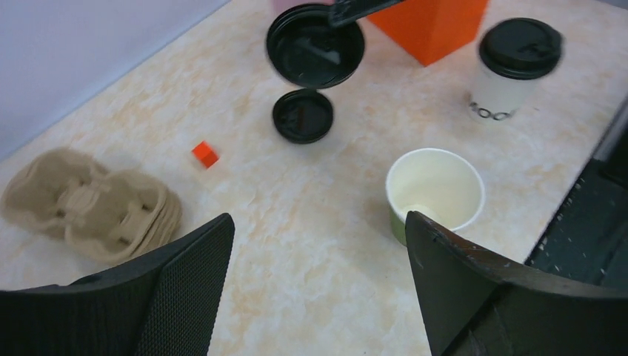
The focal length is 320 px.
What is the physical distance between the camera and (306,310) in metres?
0.36

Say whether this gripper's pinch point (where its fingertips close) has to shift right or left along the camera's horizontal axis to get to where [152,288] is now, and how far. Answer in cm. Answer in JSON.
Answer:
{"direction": "left", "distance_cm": 4.0}

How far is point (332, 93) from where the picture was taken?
1.702 ft

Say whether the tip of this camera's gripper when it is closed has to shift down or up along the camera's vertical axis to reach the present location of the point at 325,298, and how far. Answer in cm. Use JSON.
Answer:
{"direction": "down", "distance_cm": 11.9}

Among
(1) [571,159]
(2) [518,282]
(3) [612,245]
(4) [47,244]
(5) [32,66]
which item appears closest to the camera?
(2) [518,282]

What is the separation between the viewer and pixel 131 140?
52.1cm

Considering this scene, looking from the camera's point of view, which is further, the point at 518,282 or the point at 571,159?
the point at 571,159

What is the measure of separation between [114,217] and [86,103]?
0.31 m

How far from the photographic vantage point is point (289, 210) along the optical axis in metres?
0.43

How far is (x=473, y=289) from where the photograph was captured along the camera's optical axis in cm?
8.2

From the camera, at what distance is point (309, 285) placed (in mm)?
375

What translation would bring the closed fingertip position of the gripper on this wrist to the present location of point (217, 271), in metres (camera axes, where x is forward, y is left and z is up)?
(-0.026, 0.039, -0.017)

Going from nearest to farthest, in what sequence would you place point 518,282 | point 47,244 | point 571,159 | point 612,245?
1. point 518,282
2. point 612,245
3. point 571,159
4. point 47,244

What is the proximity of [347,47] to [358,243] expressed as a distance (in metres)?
0.23

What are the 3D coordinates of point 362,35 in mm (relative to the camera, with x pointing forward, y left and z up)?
(292, -40, 131)

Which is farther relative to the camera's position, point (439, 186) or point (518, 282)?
point (439, 186)

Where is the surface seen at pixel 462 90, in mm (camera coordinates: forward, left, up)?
(491, -221, 135)

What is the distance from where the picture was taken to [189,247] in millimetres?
99

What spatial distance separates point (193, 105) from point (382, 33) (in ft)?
1.17

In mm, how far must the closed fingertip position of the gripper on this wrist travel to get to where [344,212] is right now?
269

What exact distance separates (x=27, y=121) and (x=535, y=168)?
0.81 m

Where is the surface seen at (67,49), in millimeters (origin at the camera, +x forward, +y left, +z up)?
(546, 435, 222)

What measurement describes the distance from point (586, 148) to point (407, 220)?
1.373 feet

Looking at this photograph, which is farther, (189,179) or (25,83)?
(25,83)

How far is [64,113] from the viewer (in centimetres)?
58.6

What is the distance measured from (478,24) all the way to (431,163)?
1.077ft

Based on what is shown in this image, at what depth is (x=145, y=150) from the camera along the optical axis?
1.662ft
